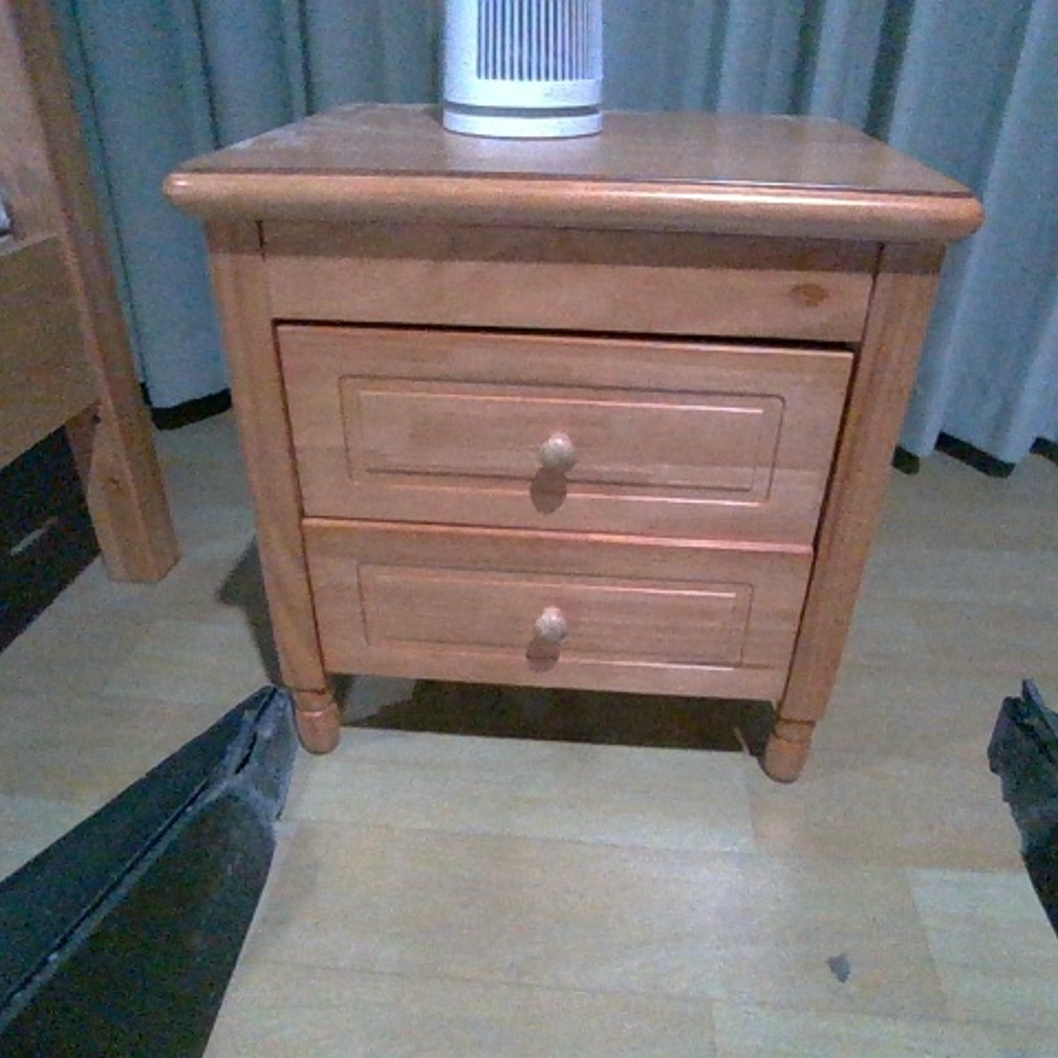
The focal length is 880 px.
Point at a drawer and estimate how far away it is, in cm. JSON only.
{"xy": [514, 430], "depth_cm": 57.8}
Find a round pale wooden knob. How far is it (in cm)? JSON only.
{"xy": [549, 627], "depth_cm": 64.8}
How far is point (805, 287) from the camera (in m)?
0.517
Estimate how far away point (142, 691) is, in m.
0.820
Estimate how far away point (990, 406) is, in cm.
123.4
